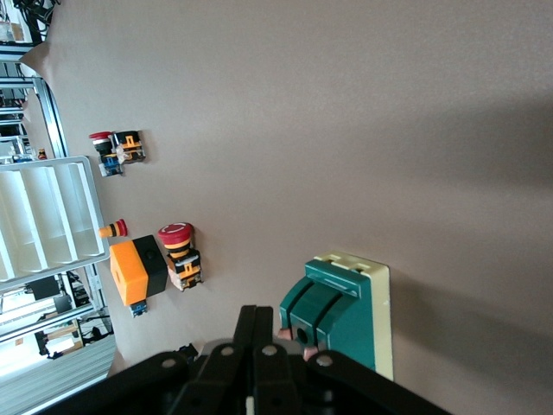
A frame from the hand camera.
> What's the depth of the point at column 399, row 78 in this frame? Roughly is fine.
The point at column 399, row 78 sits about 15 centimeters away.
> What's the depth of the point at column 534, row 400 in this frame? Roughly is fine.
The point at column 534, row 400 sits about 14 centimeters away.
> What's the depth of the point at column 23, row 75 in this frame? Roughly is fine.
The point at column 23, row 75 sits about 154 centimeters away.
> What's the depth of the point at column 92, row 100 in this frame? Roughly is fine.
The point at column 92, row 100 sits about 66 centimeters away.
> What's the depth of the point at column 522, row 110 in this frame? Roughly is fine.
The point at column 522, row 110 sits about 12 centimeters away.
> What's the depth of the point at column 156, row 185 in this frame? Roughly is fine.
The point at column 156, row 185 sits about 46 centimeters away.
